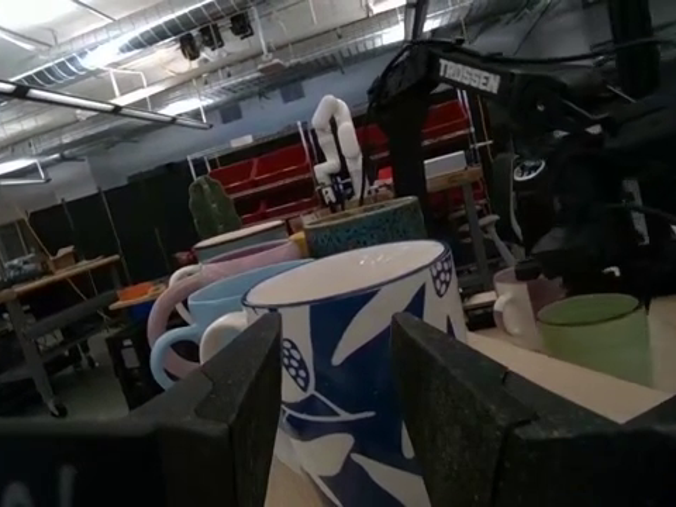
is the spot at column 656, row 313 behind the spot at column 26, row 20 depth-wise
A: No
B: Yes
A
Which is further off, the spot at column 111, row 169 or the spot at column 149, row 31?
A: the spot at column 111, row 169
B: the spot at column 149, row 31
A
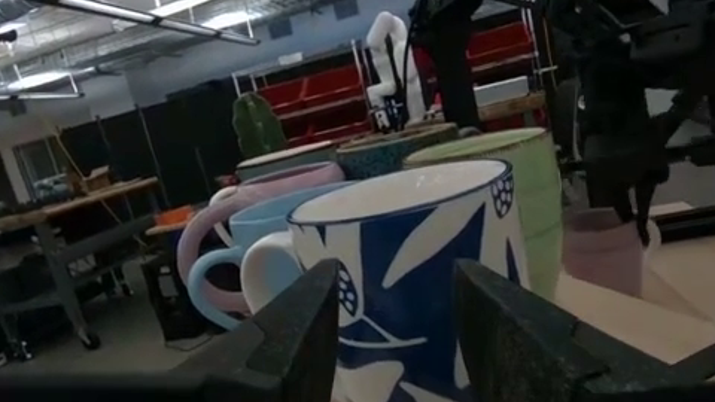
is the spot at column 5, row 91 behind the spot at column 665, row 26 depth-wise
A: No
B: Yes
B
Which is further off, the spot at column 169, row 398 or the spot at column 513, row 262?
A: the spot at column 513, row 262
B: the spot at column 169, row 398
A
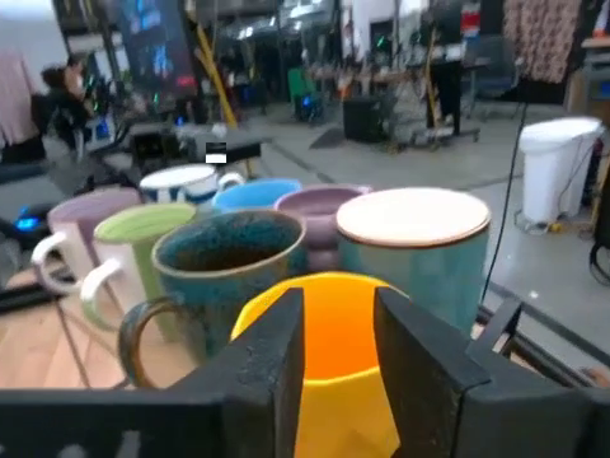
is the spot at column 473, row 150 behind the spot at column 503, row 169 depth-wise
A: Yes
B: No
A
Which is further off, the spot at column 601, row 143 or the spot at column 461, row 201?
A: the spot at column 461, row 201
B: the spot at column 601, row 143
B
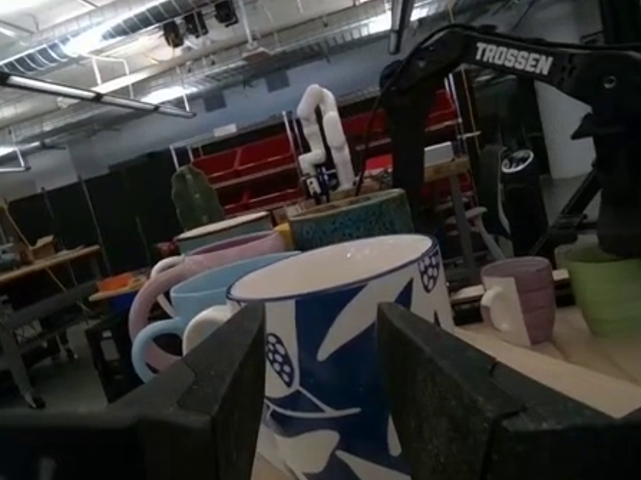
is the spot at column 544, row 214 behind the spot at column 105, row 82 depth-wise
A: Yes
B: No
B
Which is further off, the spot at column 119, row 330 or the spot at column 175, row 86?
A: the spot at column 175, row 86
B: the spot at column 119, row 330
A
